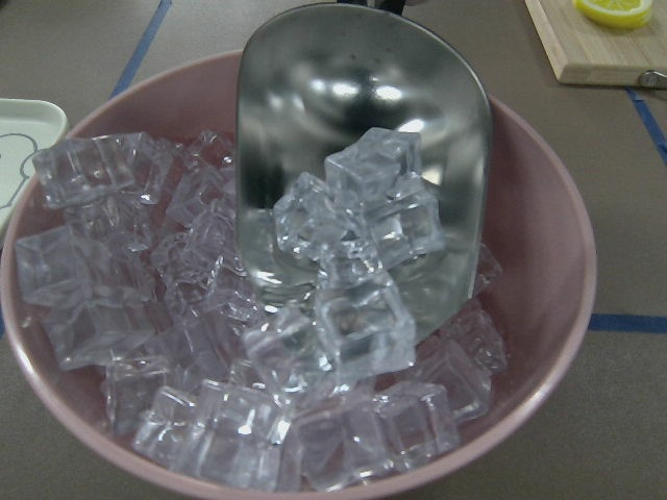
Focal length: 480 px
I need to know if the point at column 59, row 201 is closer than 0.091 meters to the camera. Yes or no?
no
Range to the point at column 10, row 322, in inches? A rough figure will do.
Somewhere near 5 inches.
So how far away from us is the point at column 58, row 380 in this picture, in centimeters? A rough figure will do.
Depth: 13 centimeters.
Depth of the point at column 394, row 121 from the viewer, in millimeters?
It's roughly 207 millimeters from the lens.
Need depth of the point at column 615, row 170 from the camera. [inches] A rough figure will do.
Around 13 inches.
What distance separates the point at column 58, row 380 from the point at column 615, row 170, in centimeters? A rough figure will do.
34 centimeters or so.
